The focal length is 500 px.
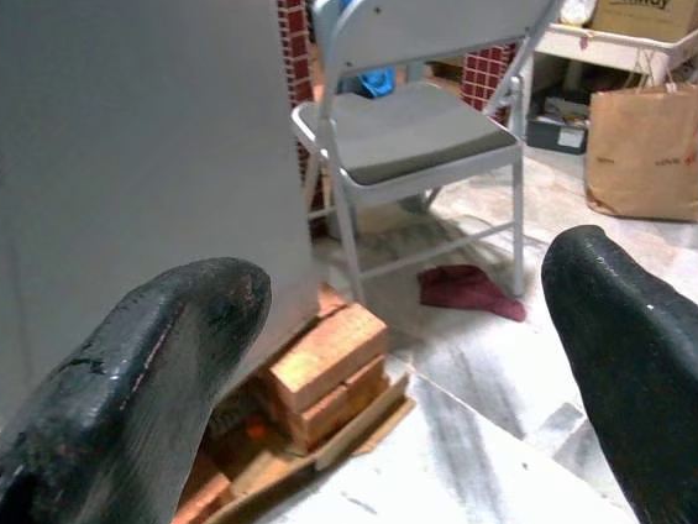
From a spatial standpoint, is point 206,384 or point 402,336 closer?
point 206,384

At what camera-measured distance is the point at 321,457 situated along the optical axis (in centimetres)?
85.1

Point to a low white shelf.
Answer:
(623,46)

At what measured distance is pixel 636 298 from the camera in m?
0.073

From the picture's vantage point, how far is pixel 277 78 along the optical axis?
0.608 meters

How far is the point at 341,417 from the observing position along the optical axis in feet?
2.938

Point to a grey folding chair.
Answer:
(425, 120)

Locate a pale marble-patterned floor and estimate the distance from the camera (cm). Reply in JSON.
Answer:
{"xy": [482, 452], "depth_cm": 88.6}

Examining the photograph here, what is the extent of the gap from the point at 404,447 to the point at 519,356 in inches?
12.56

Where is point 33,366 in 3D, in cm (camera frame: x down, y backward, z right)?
(10.3, -49.6, -31.2)

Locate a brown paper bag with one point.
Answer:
(643, 143)

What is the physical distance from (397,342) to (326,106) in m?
0.534

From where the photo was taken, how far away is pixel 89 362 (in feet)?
0.206

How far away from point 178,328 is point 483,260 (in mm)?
1267

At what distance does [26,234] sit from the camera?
44.3cm

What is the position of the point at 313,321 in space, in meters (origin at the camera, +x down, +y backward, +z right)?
(0.106, -0.890, -0.064)

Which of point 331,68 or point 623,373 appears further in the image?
point 331,68

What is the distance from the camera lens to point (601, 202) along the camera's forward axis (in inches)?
55.58

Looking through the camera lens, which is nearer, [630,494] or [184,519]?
[630,494]

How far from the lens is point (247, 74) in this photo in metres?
0.571

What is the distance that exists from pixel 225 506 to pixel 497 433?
0.489m
